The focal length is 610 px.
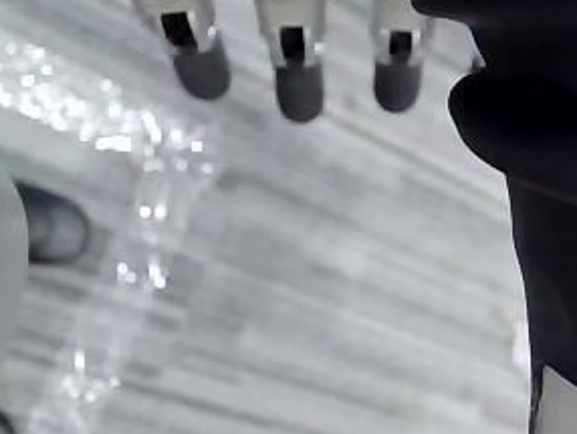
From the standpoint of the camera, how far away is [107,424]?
2.054 ft

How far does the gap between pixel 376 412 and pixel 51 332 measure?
1.180 ft

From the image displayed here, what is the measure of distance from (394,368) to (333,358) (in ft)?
0.255

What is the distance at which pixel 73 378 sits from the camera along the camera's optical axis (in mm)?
614

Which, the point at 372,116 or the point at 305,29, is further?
the point at 372,116

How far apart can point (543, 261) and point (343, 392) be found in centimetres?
64.8

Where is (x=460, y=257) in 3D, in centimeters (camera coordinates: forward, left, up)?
(71.0, -20.7, -5.0)

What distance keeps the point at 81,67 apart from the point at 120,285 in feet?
0.679

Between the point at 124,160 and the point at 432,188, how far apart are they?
0.333 metres

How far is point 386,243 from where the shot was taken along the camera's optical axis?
68.2 cm

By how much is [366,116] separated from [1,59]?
1.141ft

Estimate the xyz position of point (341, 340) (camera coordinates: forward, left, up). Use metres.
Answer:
(0.681, -0.062, -0.140)

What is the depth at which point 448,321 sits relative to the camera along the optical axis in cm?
71.5

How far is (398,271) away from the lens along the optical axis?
0.690 m

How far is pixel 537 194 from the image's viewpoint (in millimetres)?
67

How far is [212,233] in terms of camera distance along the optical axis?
63.0cm

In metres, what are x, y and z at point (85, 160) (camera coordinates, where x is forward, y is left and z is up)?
(0.595, 0.186, 0.051)

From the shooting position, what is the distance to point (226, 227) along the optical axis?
63.3 cm

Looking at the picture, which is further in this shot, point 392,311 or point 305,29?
point 392,311

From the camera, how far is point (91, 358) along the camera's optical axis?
61.5cm
